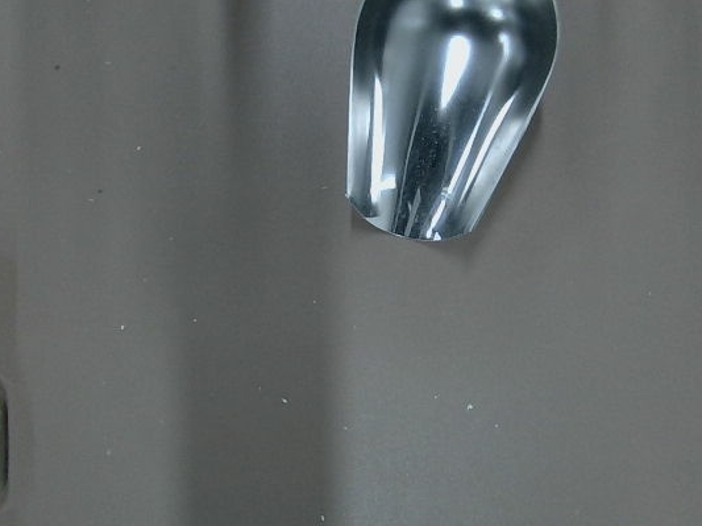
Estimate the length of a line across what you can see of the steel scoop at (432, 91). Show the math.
Physical size ≈ 9.3 cm
Endpoints: (352, 87), (540, 97)
Size in the image = sqrt((540 - 352)^2 + (97 - 87)^2) = 188 px
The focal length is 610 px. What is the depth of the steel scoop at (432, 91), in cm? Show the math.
Distance = focal length * physical size / size in the image = 610 * 9.3 / 188 = 30.2 cm
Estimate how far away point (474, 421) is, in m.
0.334
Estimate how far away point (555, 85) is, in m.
0.326
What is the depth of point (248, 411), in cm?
34.6
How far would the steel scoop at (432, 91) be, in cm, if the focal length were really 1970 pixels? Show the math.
Distance = focal length * physical size / size in the image = 1970 * 9.3 / 188 = 97.5 cm
